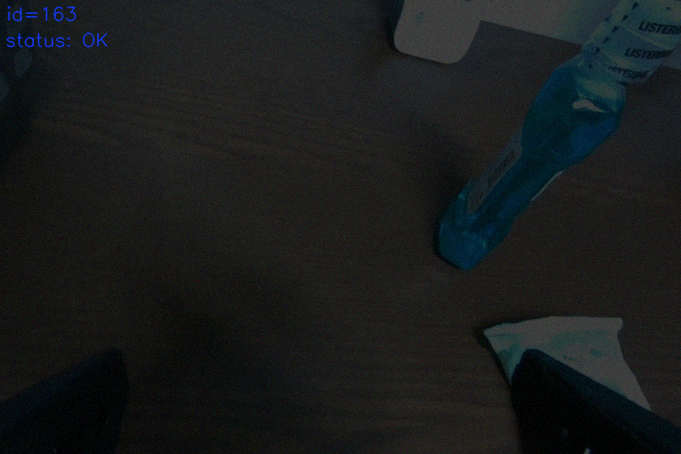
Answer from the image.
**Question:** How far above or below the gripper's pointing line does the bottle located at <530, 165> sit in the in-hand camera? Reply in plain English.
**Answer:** Around 0.7 cm up, I think.

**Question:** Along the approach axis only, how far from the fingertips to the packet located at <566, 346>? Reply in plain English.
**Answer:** Approx. 10.4 cm.

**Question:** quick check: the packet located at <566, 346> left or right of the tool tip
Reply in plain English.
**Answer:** The answer is right.

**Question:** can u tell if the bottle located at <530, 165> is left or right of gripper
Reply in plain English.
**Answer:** Should be right.

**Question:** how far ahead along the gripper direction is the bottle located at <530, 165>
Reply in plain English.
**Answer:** Around 13.7 cm forward.

